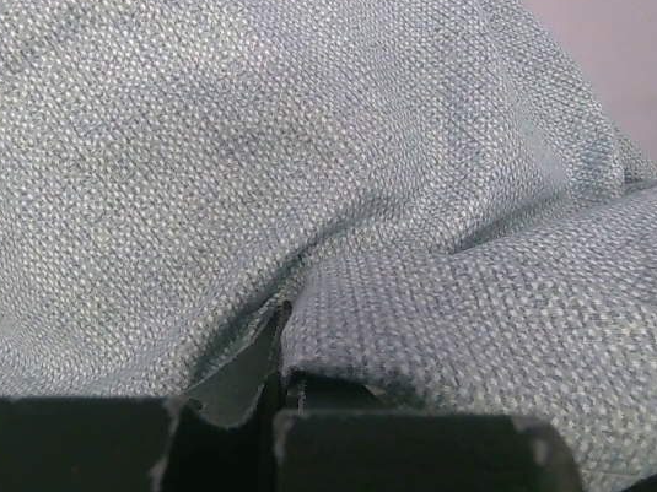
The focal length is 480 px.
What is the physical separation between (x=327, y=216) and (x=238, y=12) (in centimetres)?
6.9

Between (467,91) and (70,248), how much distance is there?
5.55 inches

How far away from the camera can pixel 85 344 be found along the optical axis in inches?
5.64

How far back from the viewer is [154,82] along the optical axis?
0.14 metres

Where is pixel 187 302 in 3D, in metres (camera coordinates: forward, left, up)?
(0.143, 0.042, -0.017)

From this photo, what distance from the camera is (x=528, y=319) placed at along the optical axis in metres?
0.12

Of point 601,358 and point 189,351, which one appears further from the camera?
point 189,351

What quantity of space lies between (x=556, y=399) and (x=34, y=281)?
145 millimetres

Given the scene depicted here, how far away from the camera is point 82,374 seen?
14.5 centimetres

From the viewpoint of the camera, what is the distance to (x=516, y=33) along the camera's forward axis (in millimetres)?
200

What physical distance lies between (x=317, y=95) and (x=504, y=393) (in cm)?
9.9

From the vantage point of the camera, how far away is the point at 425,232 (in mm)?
153

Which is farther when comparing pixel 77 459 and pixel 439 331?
pixel 439 331

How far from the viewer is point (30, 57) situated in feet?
0.45

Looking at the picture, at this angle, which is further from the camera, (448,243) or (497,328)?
(448,243)

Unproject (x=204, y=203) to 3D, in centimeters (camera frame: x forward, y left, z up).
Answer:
(14.2, 3.7, 1.3)

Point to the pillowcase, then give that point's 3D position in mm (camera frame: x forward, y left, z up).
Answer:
(292,147), at (145, 11, 29)

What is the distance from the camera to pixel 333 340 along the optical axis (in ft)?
0.33
